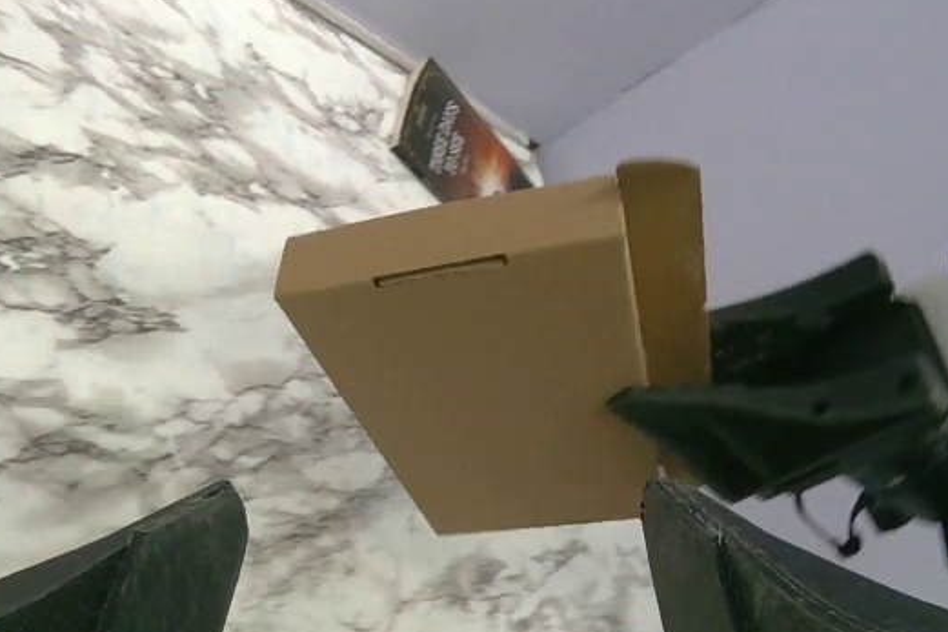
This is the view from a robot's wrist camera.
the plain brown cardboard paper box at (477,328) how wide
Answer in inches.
Probably around 6.1 in.
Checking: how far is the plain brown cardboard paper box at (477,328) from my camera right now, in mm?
Estimated at 274 mm.
